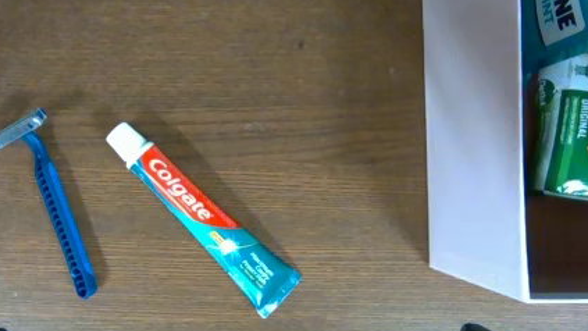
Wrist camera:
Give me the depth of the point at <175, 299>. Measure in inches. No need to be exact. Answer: It's about 11 in away.
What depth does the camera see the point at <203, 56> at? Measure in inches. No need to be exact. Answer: Maybe 11 in.
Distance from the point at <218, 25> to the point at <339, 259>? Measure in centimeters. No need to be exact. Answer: They're about 17 cm apart.
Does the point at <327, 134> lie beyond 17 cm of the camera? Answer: Yep
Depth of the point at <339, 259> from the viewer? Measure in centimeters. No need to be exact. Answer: 29 cm.
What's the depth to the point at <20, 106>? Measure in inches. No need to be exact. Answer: It's roughly 10 in from the lens.
